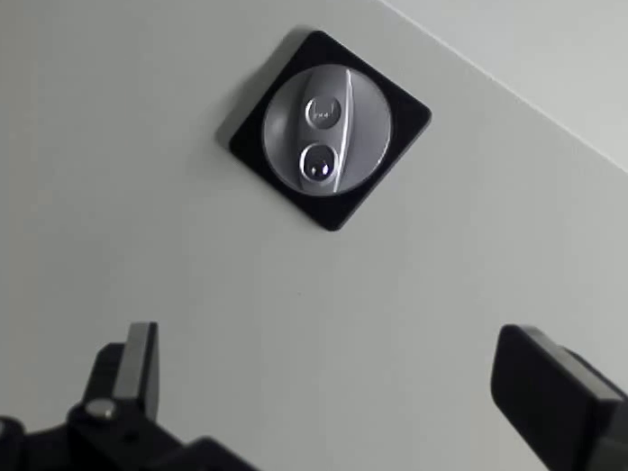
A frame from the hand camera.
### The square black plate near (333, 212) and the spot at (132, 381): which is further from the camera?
The square black plate near (333, 212)

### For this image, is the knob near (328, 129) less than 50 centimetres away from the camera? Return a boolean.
True

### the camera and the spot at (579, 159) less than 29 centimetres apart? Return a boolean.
False

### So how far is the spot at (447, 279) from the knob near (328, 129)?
11.6 centimetres

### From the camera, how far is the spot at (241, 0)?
40.9 centimetres

